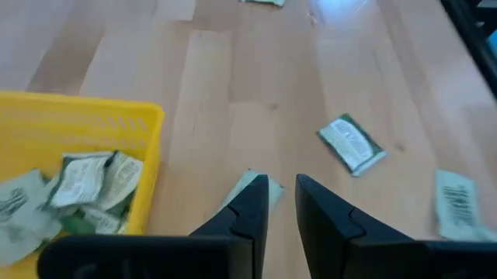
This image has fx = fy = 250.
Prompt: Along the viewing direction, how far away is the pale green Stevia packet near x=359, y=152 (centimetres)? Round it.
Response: ~22 cm.

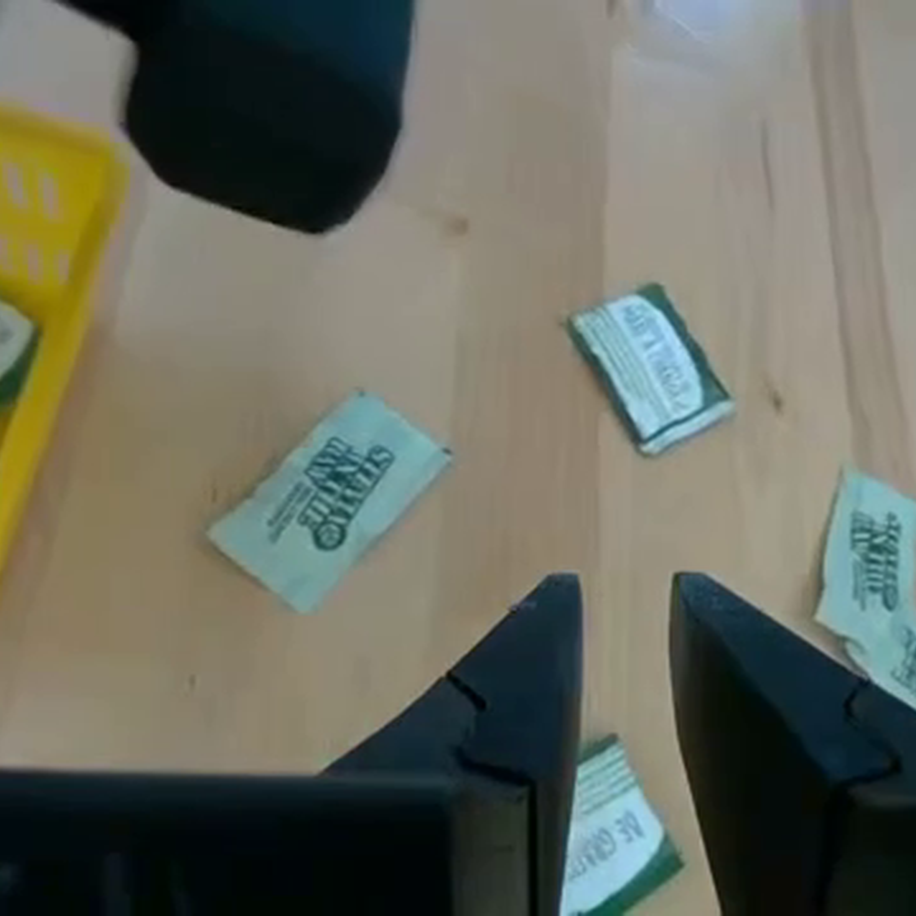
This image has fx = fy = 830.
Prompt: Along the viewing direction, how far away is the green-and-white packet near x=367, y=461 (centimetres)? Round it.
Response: ~23 cm.

